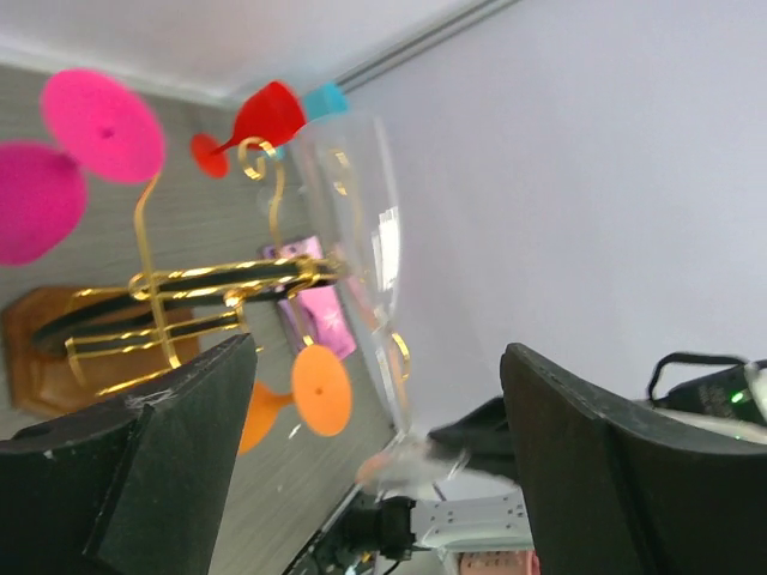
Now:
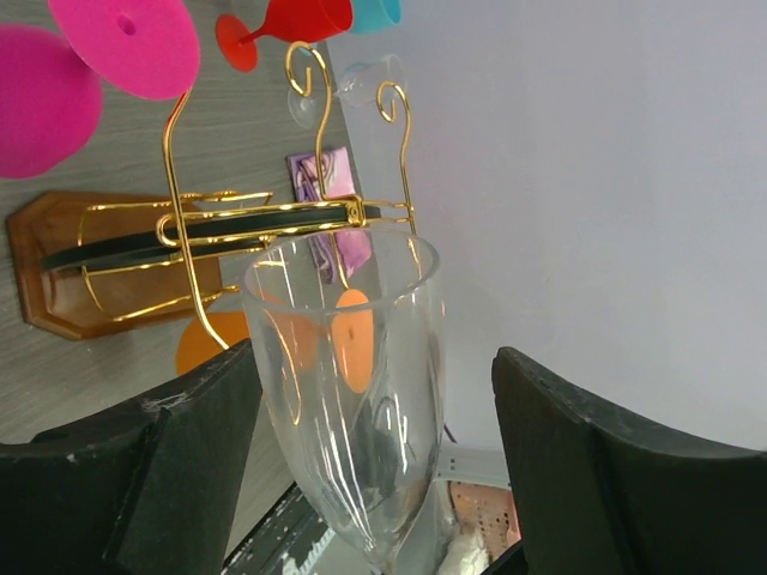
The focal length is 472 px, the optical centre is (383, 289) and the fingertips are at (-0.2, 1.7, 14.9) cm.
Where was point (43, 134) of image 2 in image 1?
[37, 224]
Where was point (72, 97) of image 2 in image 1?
[62, 192]
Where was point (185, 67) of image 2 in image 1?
[151, 158]
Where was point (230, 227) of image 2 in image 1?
[196, 283]
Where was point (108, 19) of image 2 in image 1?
[92, 128]
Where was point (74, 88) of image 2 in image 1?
[64, 185]
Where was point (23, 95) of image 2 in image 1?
[23, 193]
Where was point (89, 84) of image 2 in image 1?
[76, 181]
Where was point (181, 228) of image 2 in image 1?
[152, 283]
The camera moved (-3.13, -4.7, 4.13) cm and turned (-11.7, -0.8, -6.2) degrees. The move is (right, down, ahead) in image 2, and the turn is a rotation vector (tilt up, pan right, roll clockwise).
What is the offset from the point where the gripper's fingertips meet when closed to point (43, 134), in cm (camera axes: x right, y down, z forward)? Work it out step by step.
Match in image 1: (37, 224)
Lens distortion: small
Corrected for the turn = (37, 224) rotated by (11.7, 0.8, 6.2) degrees = (42, 83)
Parallax in y = 83 - 134 = -51 px
Pixels from centre = 83 - 289 = -206 px
Depth = (focal length · move down - pixels from centre · move ahead) / parallax = (472 · (-4.7) - (-206) · 4.13) / (-51) = (-2218.4 - (-850.78)) / (-51) = -1367.62 / (-51) = 26.8 cm
Right of the camera ≈ -19.6 cm
Down from the camera ≈ -9.0 cm
From the fingertips = (right, down, depth) - fingertips = (-19.6, -9.0, 26.8) - (-0.2, 1.7, 14.9) = (-19.4, -10.7, 11.9) cm
If I closed now, would that point be between the fingertips? no
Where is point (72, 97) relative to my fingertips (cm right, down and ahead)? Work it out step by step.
Match in image 1: (62, 192)
Lens distortion: small
Corrected for the turn = (62, 192) rotated by (11.7, 0.8, 6.2) degrees = (67, 50)
Parallax in y = 50 - 97 = -47 px
Pixels from centre = 50 - 289 = -239 px
Depth = (focal length · move down - pixels from centre · move ahead) / parallax = (472 · (-4.7) - (-239) · 4.13) / (-47) = (-2218.4 - (-987.07)) / (-47) = -1231.33 / (-47) = 26.2 cm
Right of the camera ≈ -17.6 cm
Down from the camera ≈ -10.9 cm
From the fingertips = (right, down, depth) - fingertips = (-17.6, -10.9, 26.2) - (-0.2, 1.7, 14.9) = (-17.4, -12.6, 11.3) cm
If I closed now, would that point be between the fingertips? no
